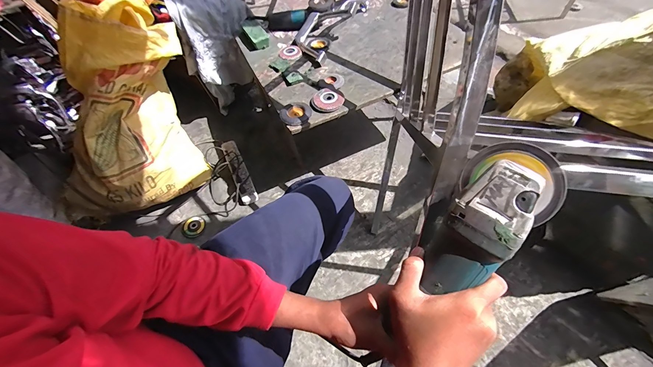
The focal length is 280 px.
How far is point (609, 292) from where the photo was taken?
84.1 centimetres

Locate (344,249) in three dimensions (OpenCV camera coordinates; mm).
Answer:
(64, 244, 1025)

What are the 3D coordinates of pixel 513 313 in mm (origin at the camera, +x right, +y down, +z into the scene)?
(603, 421, 899)

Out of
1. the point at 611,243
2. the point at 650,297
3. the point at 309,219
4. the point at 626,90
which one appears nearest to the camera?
the point at 309,219

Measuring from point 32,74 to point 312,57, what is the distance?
1.440 m

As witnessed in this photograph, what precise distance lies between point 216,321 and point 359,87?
775mm

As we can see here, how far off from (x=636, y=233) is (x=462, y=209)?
35.89 inches

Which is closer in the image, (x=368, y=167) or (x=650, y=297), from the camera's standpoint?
(x=650, y=297)

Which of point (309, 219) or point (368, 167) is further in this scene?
point (368, 167)

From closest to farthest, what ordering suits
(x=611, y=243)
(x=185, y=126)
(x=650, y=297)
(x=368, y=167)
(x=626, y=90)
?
(x=626, y=90)
(x=650, y=297)
(x=611, y=243)
(x=368, y=167)
(x=185, y=126)

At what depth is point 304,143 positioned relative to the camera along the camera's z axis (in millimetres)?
1280

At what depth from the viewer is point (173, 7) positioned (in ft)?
3.282

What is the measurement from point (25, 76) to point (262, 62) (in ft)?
4.189

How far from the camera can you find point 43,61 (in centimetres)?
150.1

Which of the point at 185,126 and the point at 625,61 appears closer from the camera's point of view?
the point at 625,61

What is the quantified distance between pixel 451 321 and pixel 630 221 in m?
0.907

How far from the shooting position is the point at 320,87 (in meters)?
0.896

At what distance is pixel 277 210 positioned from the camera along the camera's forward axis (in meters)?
0.486

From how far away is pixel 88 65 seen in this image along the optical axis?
813 mm

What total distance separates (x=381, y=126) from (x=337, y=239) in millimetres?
952

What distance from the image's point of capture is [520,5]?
81.62 inches

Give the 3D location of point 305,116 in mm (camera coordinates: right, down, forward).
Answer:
(-61, -198, 820)

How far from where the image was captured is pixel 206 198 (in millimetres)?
1157
